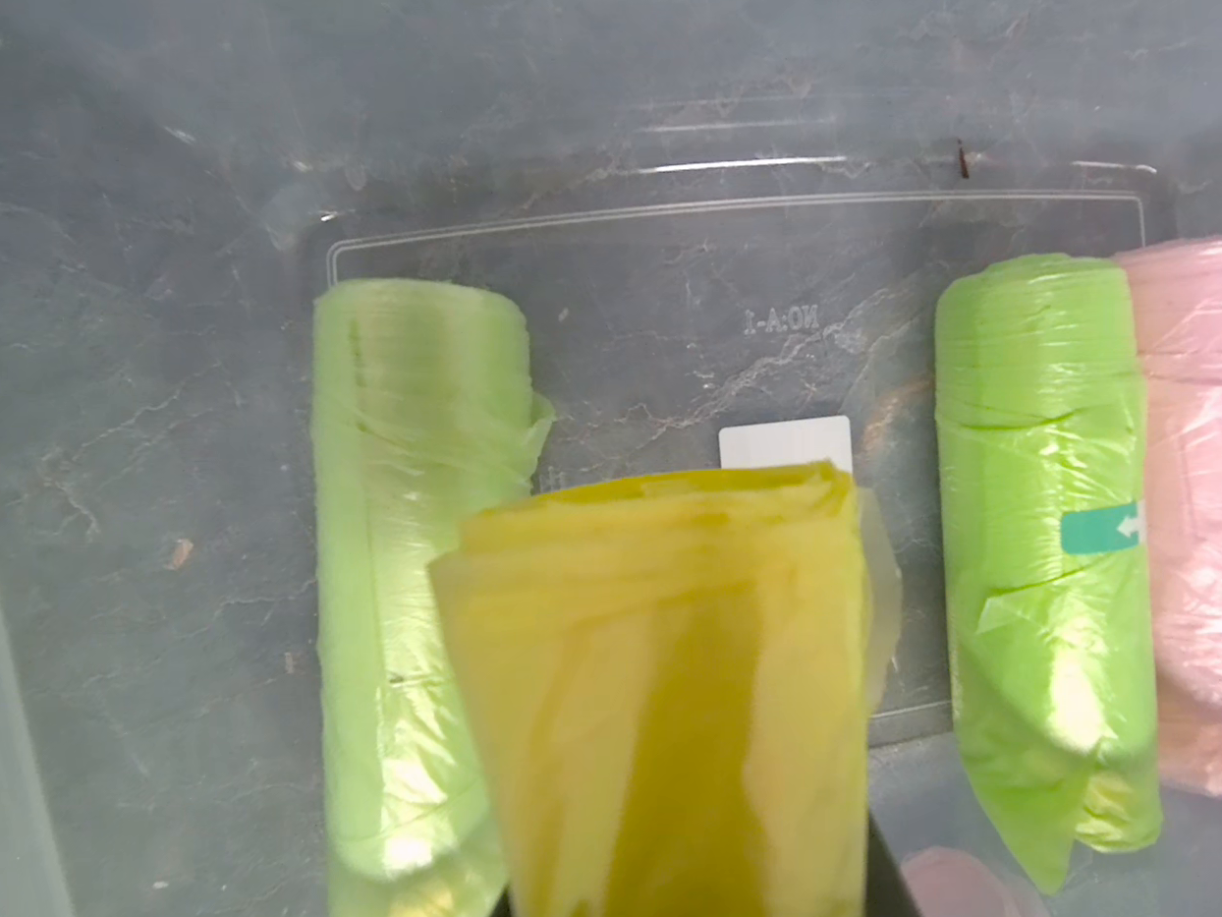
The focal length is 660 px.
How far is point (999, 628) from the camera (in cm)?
17.5
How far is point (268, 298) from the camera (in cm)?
17.5
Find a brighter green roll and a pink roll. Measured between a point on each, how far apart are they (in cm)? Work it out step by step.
Brighter green roll: pixel (1044, 556), depth ≈ 16.5 cm
Pink roll: pixel (1216, 505), depth ≈ 17.5 cm
Difference in the image plane ≈ 5.3 cm
Depth difference = 17.5 - 16.5 = 1.0 cm
Straight-line distance = √(difference in the image plane² + depth difference²) = √(5.3² + 1.0²) = 5.4 cm
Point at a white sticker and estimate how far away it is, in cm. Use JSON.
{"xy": [783, 433], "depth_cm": 19.9}
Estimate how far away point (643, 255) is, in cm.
18.8
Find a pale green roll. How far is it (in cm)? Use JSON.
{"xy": [400, 606], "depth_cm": 13.9}
